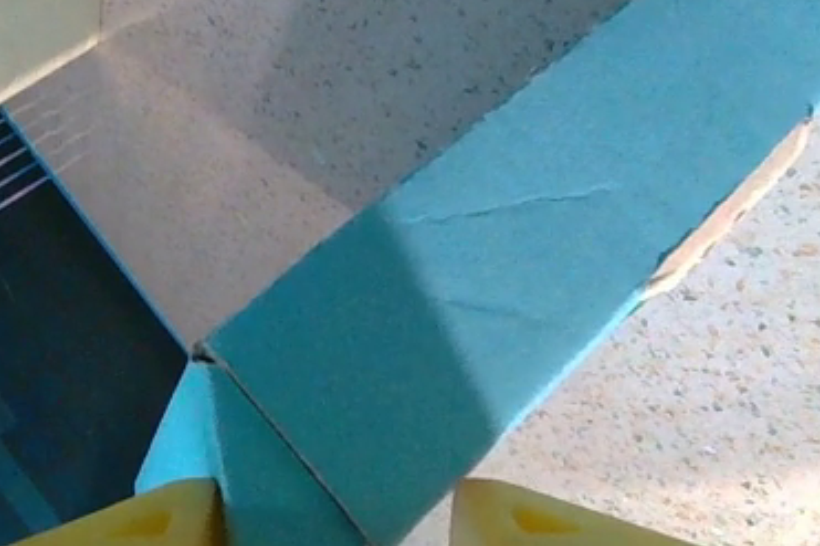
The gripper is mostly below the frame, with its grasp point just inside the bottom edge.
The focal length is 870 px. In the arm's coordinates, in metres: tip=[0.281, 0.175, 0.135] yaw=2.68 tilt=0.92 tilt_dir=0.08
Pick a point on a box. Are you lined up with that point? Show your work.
Box: at (551, 235)
Where the gripper would land if lowered straight down: (343, 522)
Error right in the picture ≈ -0.006 m, ignoring height (the point only appears right of the landing spot because of the viewpoint)
Error up in the picture ≈ 0.012 m
Picture right, in the arm's axes = (cos(yaw), sin(yaw)) = (cos(2.68), sin(2.68)) = (-0.895, 0.445)
Picture up, in the arm's axes = (-sin(yaw), cos(yaw)) = (-0.445, -0.895)
Move = error right × picture right + error up × picture up = -0.006 × (-0.895, 0.445) + 0.012 × (-0.445, -0.895) = (0.000, -0.013) m
Target = tip + move = (0.281, 0.175) + (0.000, -0.013) = (0.281, 0.162) m
Length of the move = √(0.000² + (-0.013)²) = 0.013 m
Lined up (within 0.02 m)? 0.013 < 0.02, so yes
